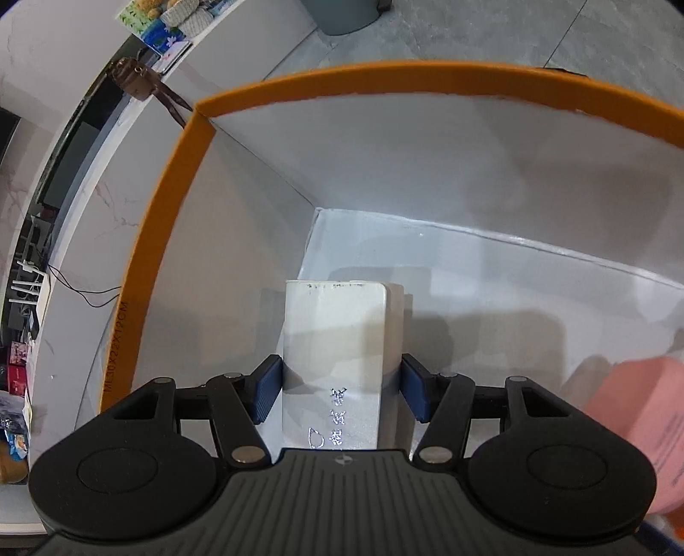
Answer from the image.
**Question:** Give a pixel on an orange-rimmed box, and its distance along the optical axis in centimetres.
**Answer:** (171, 201), 12cm

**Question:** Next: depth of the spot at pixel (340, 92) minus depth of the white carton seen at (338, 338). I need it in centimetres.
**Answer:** -5cm

